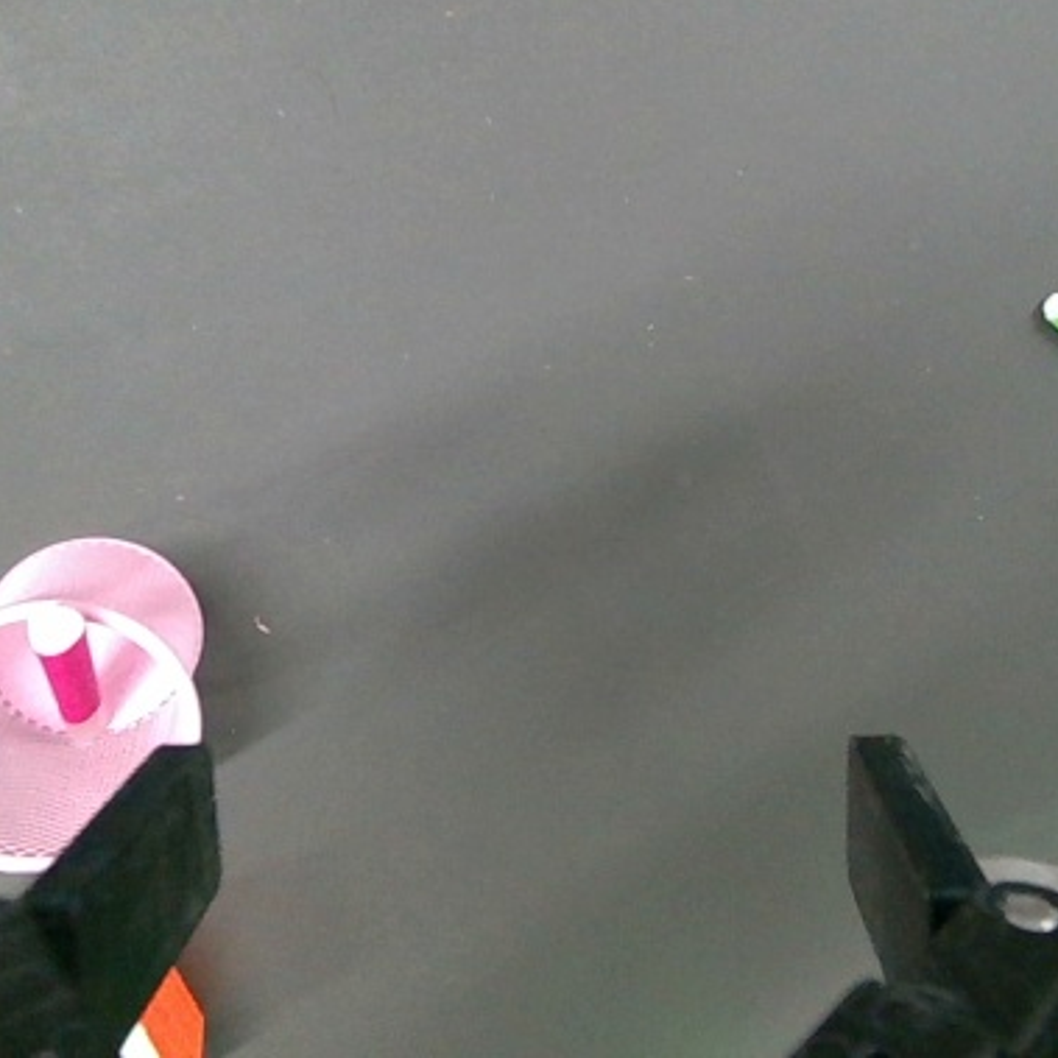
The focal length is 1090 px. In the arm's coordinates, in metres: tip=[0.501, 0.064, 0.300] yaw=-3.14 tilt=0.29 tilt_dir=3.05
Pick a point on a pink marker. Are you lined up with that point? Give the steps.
Pink marker: at (57, 626)
Where the gripper would land: (376, 474)
Gap right in the image: about -0.104 m
Gap up in the image: about -0.021 m
Image right, in the arm's axes = (cos(yaw), sin(yaw)) = (cos(-3.14), sin(-3.14)) = (-1.000, -0.002)
Image up, in the arm's axes = (-sin(yaw), cos(yaw)) = (0.002, -1.000)
Move = gap right * image right + gap up * image up = -0.104 * (-1.000, -0.002) + (-0.021) * (0.002, -1.000) = (0.104, 0.021) m
New position = tip + move = (0.501, 0.064) + (0.104, 0.021) = (0.605, 0.085) m
Distance to move = sqrt(0.104^2 + 0.021^2) = 0.106 m
Lined up (within 0.02 m)? 0.106 >= 0.02, so no
